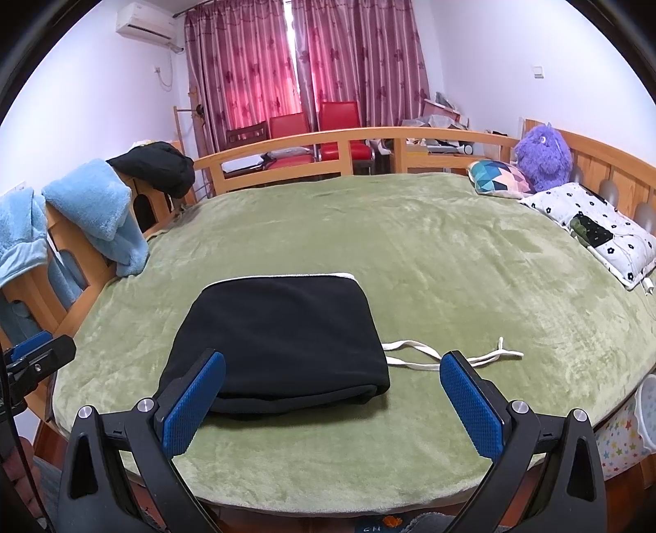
The spot at pixel <317, 337> sits 12.7 inches from the camera.
From the lens, the spot at pixel <296, 408> is about 10.4 inches away.
The nearer to the camera, of the spot at pixel <274, 310> and the spot at pixel <286, 151>, is the spot at pixel <274, 310>.
Measured from the camera, the spot at pixel <275, 222> is 32.3 inches away.
